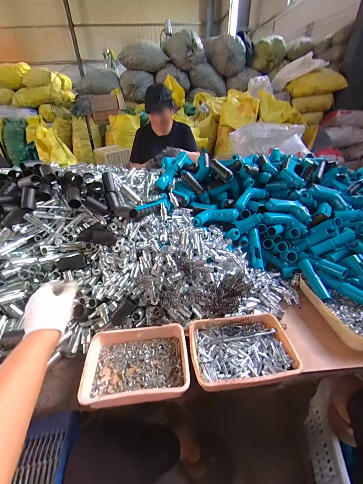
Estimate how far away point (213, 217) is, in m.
0.659
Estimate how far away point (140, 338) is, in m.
0.428
